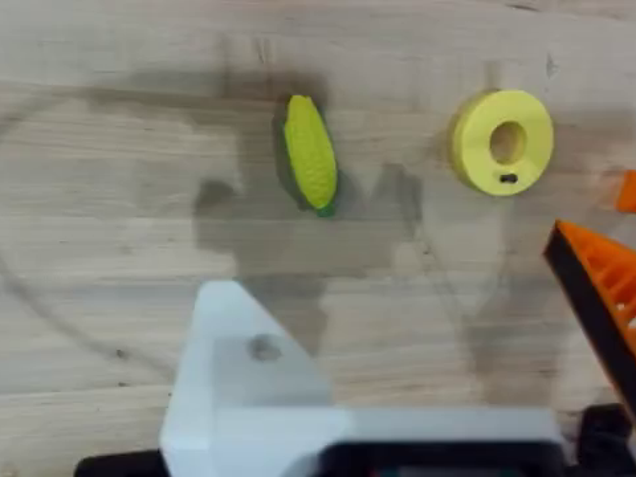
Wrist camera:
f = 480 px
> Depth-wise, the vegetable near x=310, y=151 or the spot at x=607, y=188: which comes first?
the vegetable near x=310, y=151
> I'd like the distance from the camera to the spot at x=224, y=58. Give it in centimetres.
37.0 cm
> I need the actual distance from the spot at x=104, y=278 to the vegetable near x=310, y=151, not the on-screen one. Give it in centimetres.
18.1 cm
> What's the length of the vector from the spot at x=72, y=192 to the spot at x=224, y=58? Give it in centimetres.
15.0 cm
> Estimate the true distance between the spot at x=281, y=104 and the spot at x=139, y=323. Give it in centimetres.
20.3 cm
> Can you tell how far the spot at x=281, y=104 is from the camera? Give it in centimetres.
38.3 cm
